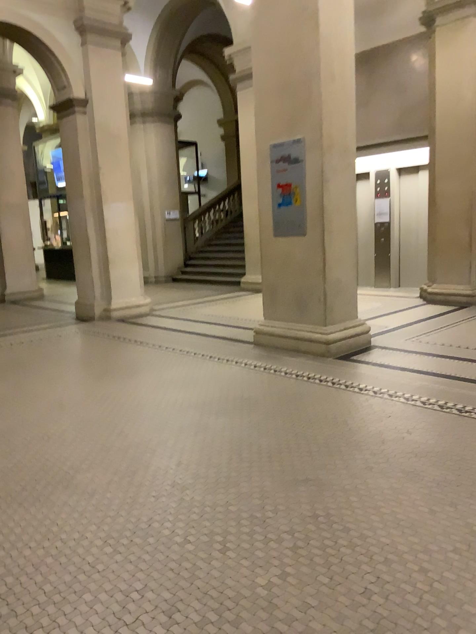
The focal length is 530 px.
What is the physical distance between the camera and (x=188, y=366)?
4715 mm

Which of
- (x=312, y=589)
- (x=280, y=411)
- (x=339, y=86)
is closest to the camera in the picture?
(x=312, y=589)

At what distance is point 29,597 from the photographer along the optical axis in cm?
185

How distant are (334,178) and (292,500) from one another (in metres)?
3.29

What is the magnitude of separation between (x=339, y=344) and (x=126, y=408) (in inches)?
84.8

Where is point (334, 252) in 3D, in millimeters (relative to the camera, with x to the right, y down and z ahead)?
(904, -532, 4883)

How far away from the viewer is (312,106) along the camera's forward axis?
16.2 ft

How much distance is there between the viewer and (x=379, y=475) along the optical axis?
260 cm

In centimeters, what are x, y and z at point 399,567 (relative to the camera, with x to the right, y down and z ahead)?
(59, 93, 192)

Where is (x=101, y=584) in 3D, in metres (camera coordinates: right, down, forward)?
(-0.48, 0.98, 1.88)

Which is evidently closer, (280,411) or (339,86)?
(280,411)

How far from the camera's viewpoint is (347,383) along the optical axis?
13.4ft

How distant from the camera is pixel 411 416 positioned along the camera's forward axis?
3.35m

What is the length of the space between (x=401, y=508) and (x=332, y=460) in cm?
53

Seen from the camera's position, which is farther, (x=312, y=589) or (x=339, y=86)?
(x=339, y=86)

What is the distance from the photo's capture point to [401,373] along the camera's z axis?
4.26m

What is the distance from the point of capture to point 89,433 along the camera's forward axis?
3299 mm

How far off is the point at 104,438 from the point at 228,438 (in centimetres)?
76

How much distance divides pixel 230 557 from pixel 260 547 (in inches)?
5.1

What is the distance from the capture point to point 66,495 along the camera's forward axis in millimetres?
2537

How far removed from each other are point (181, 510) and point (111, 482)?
1.56 ft

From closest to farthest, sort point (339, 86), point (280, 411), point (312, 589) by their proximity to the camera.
point (312, 589), point (280, 411), point (339, 86)
